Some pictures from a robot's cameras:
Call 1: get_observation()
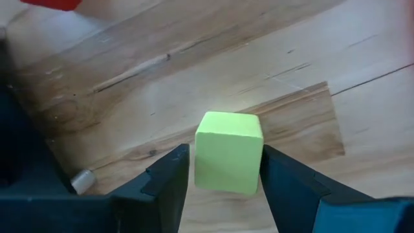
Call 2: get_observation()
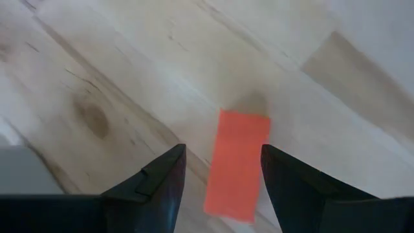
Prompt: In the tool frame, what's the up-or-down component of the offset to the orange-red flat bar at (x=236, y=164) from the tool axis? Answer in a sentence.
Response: It's 0.009 metres down.

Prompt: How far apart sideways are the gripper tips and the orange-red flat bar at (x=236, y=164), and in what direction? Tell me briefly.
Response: 0.006 metres to the right, more or less.

